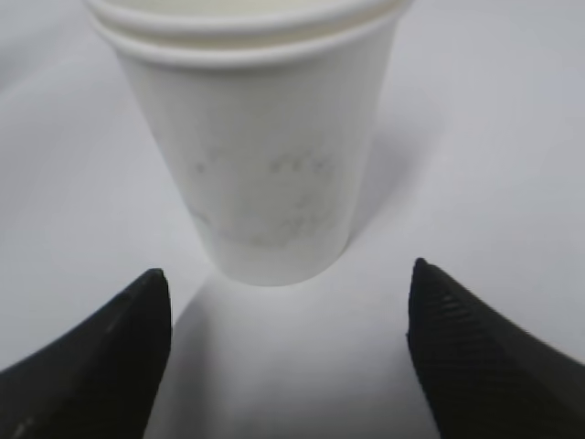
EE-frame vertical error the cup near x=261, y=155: 0.042 meters up
